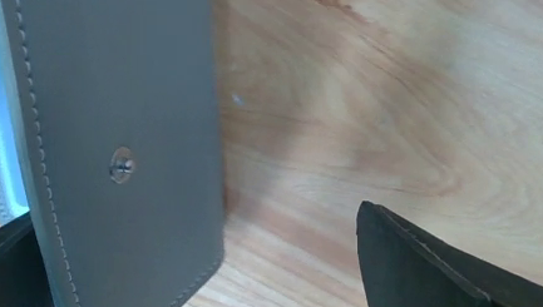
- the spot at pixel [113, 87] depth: 11.7 centimeters
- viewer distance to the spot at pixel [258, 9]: 15.7 centimeters
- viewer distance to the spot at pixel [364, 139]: 17.1 centimeters
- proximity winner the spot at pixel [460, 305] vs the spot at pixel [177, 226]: the spot at pixel [460, 305]
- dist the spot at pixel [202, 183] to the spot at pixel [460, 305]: 9.4 centimeters
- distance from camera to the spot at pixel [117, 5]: 11.5 centimeters
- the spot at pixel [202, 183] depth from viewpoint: 16.6 centimeters
